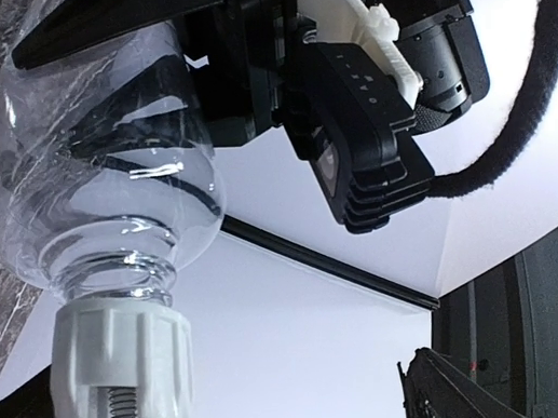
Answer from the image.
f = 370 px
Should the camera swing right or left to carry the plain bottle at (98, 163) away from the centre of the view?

right

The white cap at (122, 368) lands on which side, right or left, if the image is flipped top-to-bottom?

left

